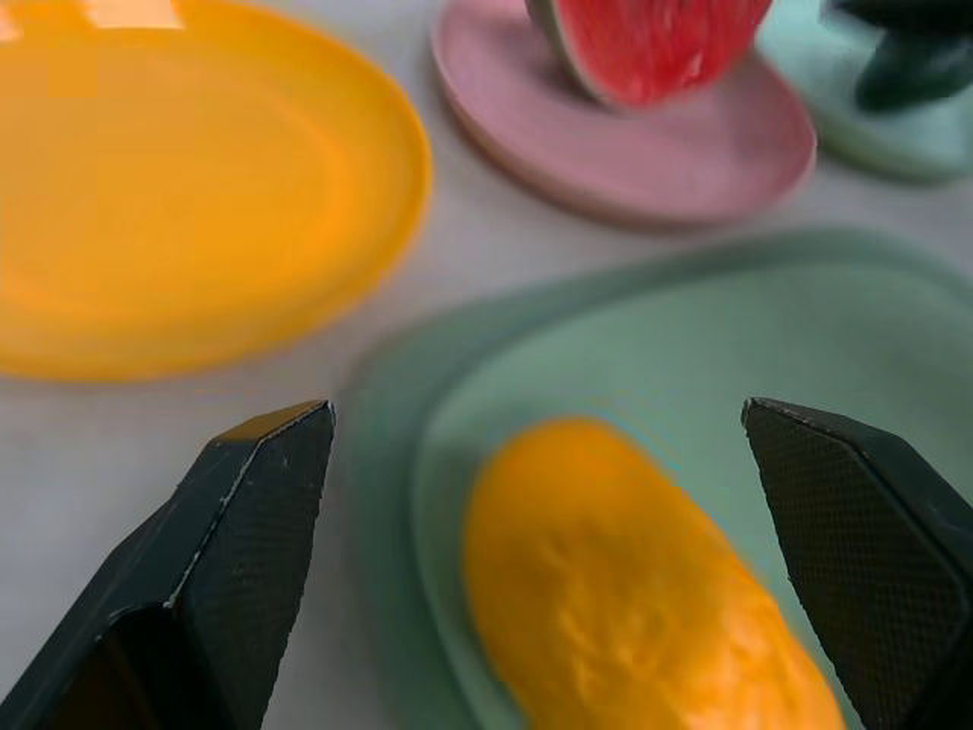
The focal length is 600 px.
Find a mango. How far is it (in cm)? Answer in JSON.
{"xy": [646, 592], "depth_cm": 11.3}
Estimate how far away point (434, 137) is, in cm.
25.7
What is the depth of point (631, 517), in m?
0.121
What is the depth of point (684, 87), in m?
0.300
